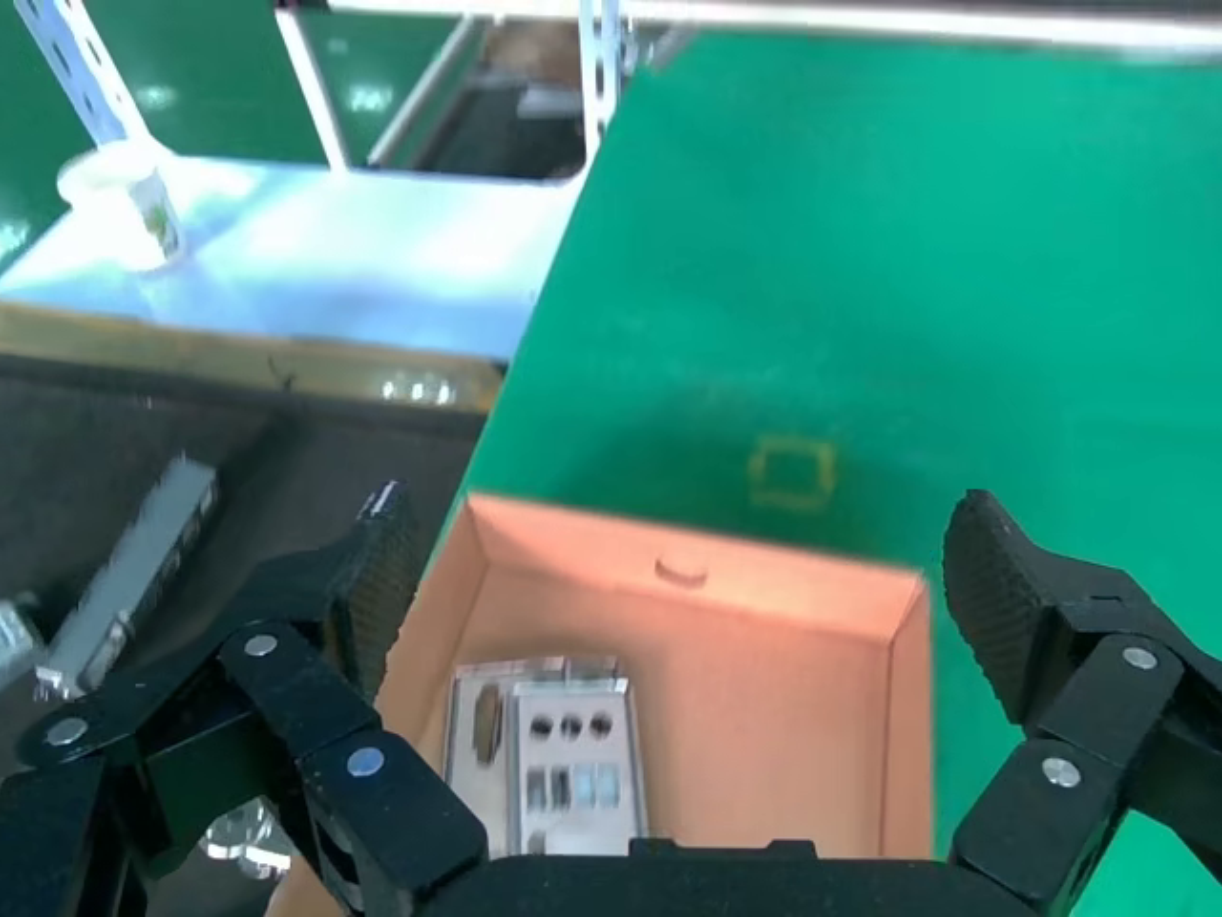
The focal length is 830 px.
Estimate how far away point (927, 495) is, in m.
0.374
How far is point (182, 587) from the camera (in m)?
0.439
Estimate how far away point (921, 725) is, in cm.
26.7
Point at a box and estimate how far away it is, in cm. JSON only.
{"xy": [766, 639], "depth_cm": 33.1}
